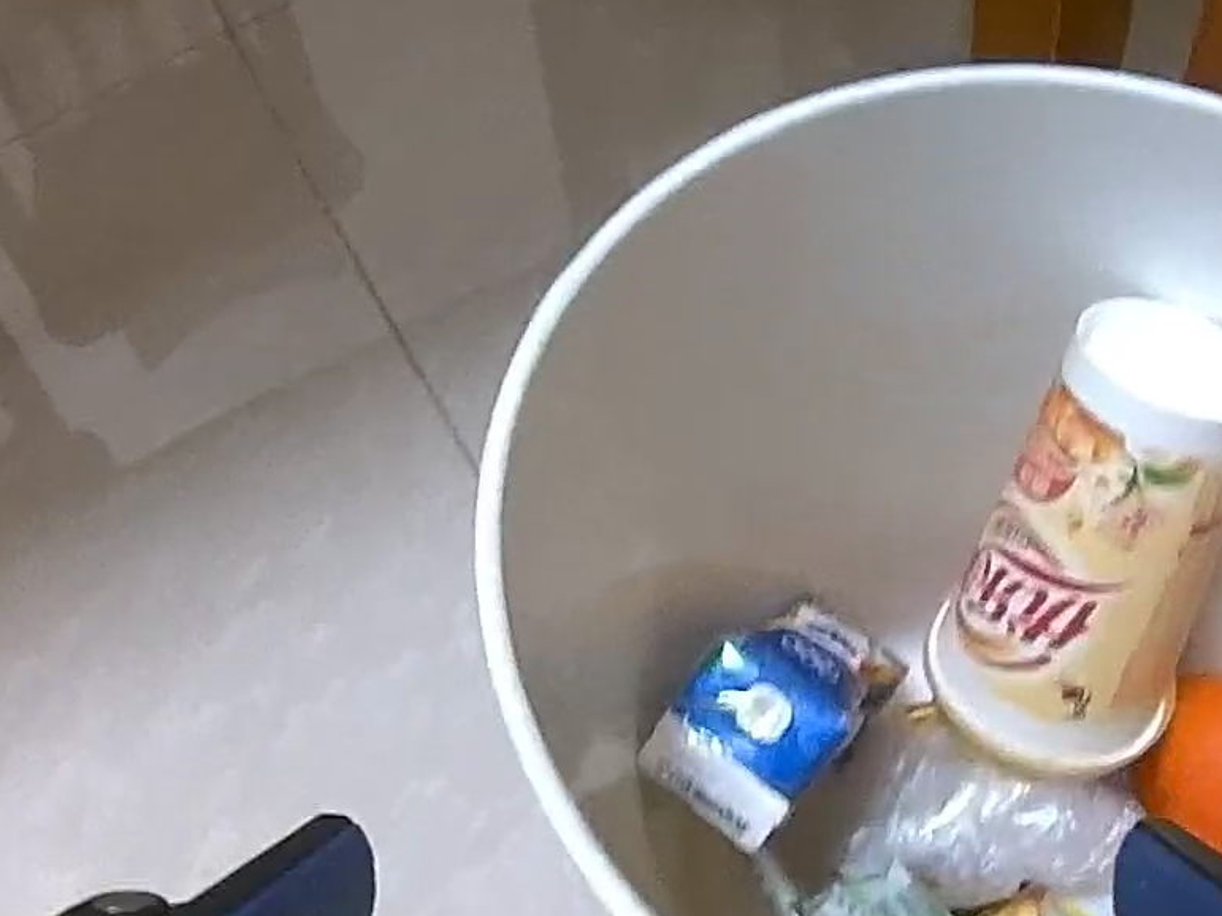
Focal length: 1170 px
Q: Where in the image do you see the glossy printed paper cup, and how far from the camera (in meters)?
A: (1091, 536), 0.28 m
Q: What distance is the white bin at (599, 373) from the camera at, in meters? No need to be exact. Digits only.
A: 0.25
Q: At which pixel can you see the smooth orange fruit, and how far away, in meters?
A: (1218, 761), 0.34 m
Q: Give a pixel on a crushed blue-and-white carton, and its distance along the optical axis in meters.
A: (763, 712), 0.29 m
